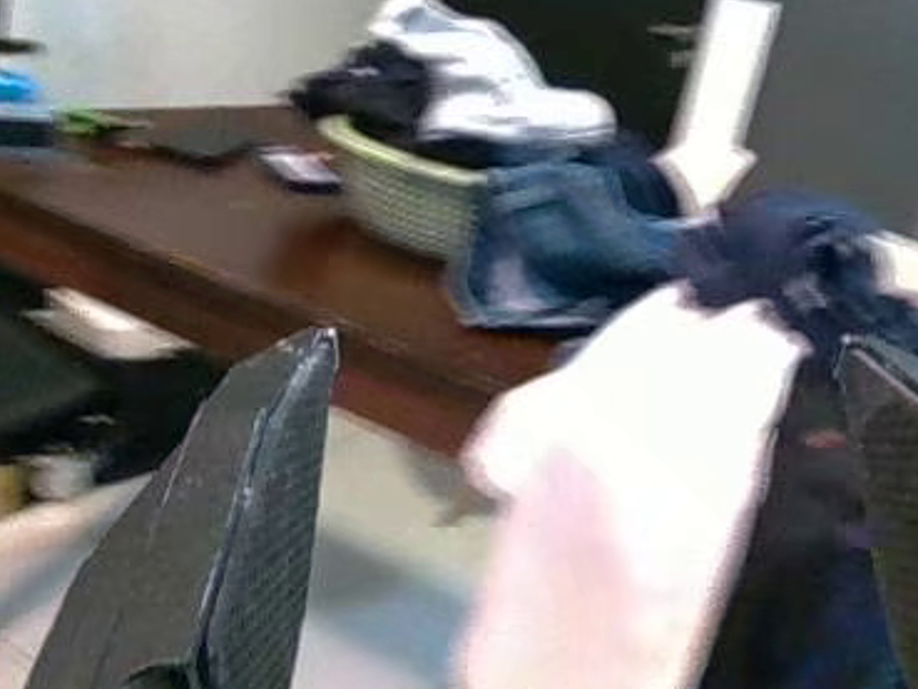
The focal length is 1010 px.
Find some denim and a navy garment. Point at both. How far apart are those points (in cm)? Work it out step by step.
Denim: pixel (563, 249), depth ≈ 74.8 cm
Navy garment: pixel (782, 247), depth ≈ 69.1 cm
Gap across the image ≈ 14.6 cm
Depth gap = 74.8 - 69.1 = 5.7 cm
Distance = sqrt(gap across the image^2 + depth gap^2) = sqrt(14.6^2 + 5.7^2) = 15.7 cm
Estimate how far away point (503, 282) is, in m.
0.766
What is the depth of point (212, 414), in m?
0.092
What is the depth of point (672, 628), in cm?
55.9
